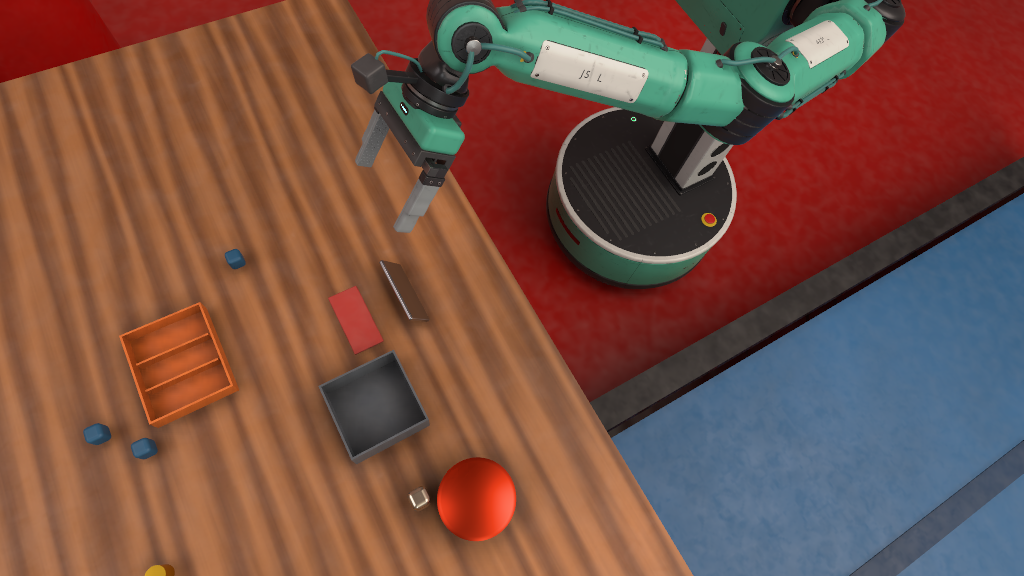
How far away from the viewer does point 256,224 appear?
100.2 cm

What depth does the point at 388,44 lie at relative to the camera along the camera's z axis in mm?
2275

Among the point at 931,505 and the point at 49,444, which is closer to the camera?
the point at 49,444

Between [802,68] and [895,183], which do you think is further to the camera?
[895,183]

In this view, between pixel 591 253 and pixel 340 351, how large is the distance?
1025mm

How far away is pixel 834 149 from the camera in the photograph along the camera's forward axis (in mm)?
2293

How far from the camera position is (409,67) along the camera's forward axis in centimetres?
59.8

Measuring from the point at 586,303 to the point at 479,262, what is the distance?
964 millimetres

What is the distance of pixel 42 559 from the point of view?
780 millimetres

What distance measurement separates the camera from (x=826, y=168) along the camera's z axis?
2.25 m

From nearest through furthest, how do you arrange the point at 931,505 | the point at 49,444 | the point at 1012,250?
the point at 49,444, the point at 931,505, the point at 1012,250

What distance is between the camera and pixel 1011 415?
5.373ft

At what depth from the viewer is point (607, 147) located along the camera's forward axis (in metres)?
1.85

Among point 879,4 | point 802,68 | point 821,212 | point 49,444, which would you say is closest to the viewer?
point 802,68

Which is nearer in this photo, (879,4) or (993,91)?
(879,4)

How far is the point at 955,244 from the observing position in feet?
6.07

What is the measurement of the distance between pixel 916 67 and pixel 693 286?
5.133 ft

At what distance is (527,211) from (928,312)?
1.27 metres

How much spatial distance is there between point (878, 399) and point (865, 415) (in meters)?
0.07

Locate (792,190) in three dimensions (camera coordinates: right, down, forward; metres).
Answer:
(1.054, -0.367, 2.194)

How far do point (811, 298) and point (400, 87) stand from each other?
4.690ft

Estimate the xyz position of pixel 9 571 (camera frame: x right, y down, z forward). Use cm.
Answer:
(-66.4, 37.4, 77.1)

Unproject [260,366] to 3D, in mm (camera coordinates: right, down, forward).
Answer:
(-391, 122, 908)
